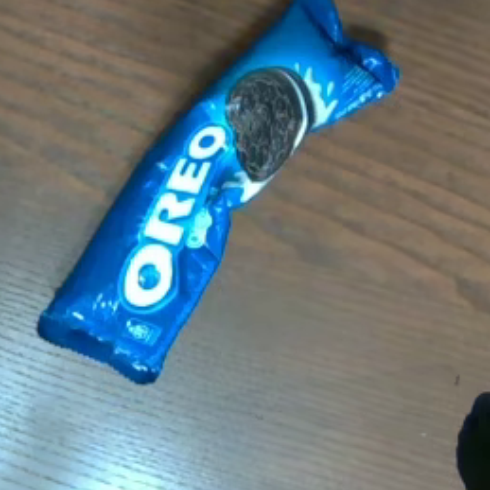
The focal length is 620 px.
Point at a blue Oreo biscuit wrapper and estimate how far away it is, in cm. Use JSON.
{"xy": [309, 74], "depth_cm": 26.1}
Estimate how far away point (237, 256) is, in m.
0.30
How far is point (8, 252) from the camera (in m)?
0.29
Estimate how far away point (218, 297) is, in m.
0.30
